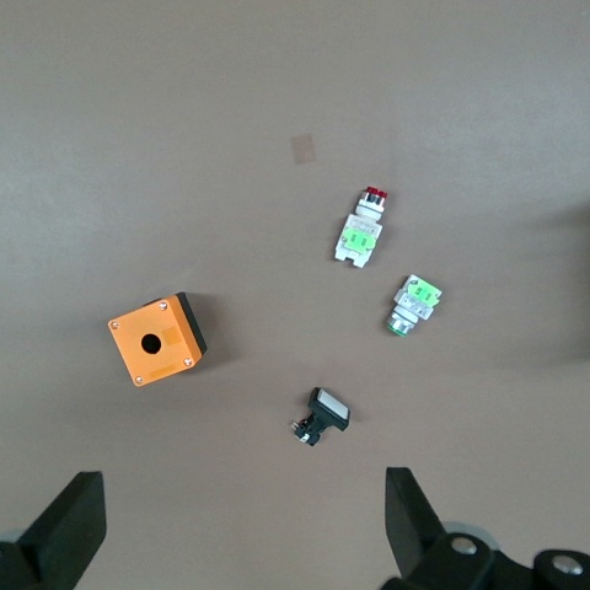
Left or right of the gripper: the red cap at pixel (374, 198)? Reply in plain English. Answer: The answer is right.
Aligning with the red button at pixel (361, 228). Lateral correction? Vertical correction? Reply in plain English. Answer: 0.098 meters right and 0.108 meters up, then it's aligned.
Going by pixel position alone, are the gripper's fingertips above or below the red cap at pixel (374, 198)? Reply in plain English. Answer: In the picture, the gripper's fingertips are below the red cap at pixel (374, 198).
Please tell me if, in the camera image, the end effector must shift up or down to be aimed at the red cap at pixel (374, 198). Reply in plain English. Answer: Up, toward the red cap at pixel (374, 198).
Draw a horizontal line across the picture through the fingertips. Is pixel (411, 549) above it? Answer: No.
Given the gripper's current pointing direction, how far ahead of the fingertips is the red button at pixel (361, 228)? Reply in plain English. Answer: Still 0.347 meters.
